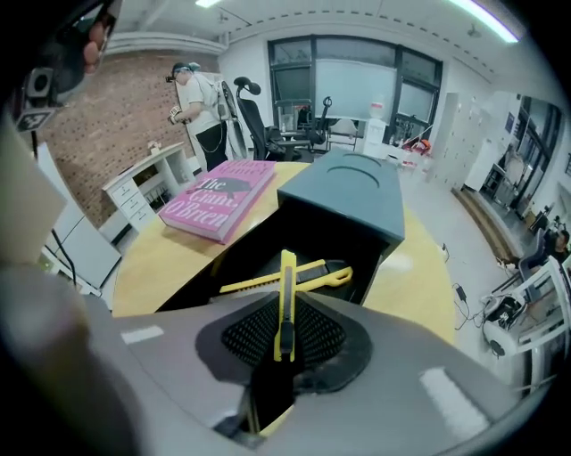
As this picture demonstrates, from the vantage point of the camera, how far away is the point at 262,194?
268 mm

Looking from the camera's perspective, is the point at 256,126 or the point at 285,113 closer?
the point at 256,126

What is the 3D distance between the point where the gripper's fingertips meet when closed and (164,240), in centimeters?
23.0

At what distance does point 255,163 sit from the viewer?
324 mm

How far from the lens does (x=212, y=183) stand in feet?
0.856

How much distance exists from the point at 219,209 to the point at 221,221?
0.096 feet

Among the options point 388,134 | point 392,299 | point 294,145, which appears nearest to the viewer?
point 392,299

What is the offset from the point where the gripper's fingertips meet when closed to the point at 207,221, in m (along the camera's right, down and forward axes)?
(-0.112, -0.059, 0.076)

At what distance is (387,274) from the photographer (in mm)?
191

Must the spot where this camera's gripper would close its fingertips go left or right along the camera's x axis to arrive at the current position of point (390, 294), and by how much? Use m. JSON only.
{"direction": "right", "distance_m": 0.169}

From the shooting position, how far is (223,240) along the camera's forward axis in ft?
0.596

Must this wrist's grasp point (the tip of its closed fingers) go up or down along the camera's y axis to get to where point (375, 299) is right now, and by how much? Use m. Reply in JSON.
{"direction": "down", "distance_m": 0.060}

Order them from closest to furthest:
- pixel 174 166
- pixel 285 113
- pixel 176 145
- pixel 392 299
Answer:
pixel 392 299
pixel 176 145
pixel 174 166
pixel 285 113

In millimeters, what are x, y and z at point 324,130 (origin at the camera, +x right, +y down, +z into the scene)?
(685, -1791, 2175)

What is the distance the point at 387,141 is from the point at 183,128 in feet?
13.344

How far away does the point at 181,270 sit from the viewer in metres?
0.150

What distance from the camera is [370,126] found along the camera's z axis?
5.762 feet

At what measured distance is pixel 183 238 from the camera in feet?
0.630

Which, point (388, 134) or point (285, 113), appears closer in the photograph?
point (388, 134)

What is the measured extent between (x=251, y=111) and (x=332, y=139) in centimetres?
165.4

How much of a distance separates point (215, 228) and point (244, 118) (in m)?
1.008

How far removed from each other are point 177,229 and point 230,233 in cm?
11.9

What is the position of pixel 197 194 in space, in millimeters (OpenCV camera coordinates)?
(-178, -61, 234)

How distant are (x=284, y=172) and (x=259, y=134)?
0.870m

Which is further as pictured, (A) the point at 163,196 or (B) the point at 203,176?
(A) the point at 163,196

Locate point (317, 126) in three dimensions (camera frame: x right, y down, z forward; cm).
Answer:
(62.5, -210.9, 245.9)

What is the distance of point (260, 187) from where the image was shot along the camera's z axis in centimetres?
26.7
